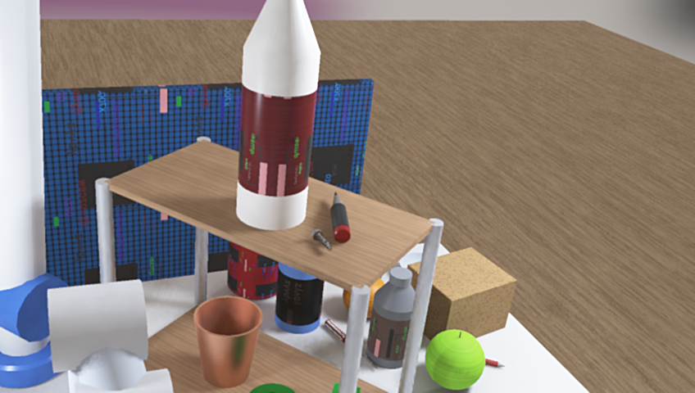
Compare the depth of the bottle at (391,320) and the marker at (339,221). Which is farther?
the bottle
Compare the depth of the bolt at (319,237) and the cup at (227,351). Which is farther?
the cup
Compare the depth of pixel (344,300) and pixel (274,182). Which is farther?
pixel (344,300)
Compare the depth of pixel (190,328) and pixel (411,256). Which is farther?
pixel (411,256)
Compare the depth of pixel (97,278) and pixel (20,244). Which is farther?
pixel (97,278)
